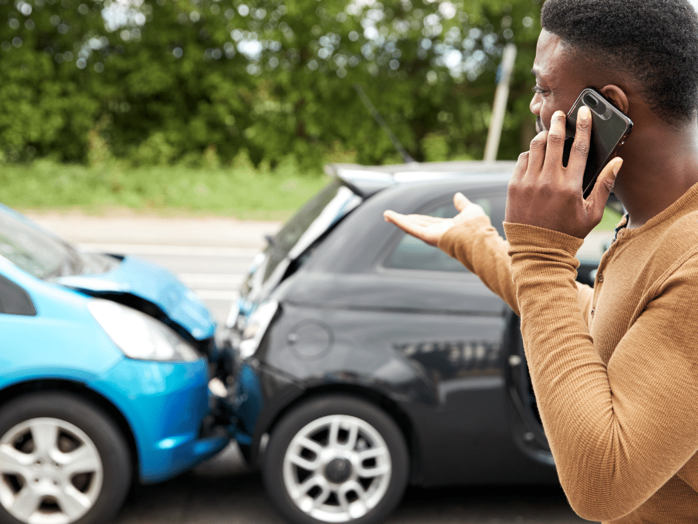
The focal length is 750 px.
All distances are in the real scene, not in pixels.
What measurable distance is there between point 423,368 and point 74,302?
1.45 m

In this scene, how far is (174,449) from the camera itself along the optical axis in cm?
312

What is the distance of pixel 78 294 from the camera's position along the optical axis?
10.3 ft

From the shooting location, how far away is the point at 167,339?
328 centimetres

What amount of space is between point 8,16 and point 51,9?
112 cm

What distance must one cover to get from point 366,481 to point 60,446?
125 centimetres

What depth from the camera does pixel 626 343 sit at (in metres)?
0.96

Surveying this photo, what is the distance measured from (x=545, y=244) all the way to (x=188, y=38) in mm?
21867

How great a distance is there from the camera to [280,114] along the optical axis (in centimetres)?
2182

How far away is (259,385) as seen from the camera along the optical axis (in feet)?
10.0

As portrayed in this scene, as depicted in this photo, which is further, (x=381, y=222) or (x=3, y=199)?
(x=3, y=199)

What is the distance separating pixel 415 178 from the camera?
336cm

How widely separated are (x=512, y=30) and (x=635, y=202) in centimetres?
2236

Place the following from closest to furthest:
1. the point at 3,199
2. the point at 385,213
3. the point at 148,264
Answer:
the point at 385,213 < the point at 148,264 < the point at 3,199

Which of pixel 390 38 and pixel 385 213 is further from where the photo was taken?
pixel 390 38

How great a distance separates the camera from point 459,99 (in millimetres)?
22472

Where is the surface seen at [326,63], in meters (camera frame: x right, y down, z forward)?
(-0.67, -5.80, 21.86)

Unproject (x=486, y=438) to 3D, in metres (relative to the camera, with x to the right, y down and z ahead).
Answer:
(0.56, 0.72, 3.03)

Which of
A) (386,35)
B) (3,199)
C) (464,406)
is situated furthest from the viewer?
(386,35)

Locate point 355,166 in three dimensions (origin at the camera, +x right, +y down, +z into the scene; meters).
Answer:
(0.03, -0.47, 3.72)

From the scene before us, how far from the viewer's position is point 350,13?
21034 mm

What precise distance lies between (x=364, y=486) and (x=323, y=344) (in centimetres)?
64

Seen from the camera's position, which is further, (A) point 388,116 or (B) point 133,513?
(A) point 388,116
